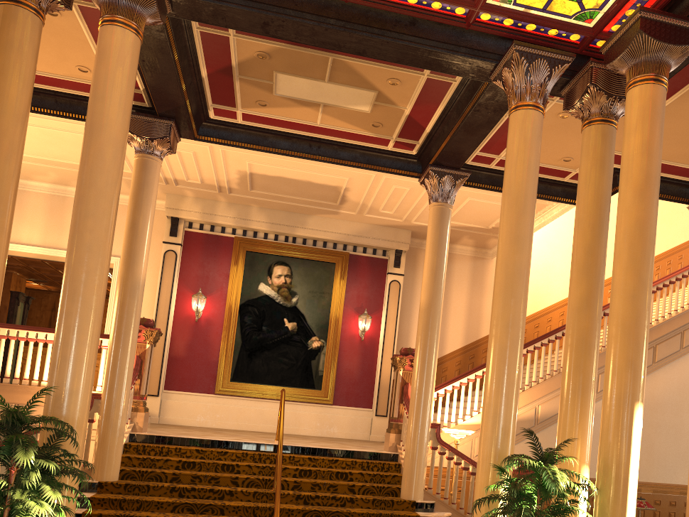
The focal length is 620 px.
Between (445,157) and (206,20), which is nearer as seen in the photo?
(206,20)

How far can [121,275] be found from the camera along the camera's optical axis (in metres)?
8.74

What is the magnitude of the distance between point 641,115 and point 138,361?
7536 millimetres

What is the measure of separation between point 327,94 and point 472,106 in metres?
1.95

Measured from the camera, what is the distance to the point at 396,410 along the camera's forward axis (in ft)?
32.8

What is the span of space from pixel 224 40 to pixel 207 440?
5515 millimetres

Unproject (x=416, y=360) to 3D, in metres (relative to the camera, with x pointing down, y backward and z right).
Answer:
(1.50, -9.05, 1.09)

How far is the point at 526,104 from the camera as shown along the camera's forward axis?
646 centimetres

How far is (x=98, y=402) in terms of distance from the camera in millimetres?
8388

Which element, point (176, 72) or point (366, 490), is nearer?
point (176, 72)

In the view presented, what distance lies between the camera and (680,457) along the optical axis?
34.6ft

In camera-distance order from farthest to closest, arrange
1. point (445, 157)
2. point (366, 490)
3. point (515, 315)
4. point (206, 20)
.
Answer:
1. point (445, 157)
2. point (366, 490)
3. point (206, 20)
4. point (515, 315)

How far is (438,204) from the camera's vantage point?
954 cm

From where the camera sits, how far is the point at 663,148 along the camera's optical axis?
873cm

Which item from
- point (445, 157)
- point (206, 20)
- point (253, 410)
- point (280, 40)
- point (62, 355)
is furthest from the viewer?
point (253, 410)

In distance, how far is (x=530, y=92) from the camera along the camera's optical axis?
6.48 m

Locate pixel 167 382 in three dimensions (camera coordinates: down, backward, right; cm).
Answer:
(262, -1316, -370)

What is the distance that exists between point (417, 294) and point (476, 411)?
468 centimetres

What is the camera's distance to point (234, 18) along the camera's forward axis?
6743 mm

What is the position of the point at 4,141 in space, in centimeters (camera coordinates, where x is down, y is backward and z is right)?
(-94, -574, -286)

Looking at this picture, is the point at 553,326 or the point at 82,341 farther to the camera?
the point at 553,326

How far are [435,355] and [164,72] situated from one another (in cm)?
508

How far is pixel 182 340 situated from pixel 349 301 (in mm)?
3690
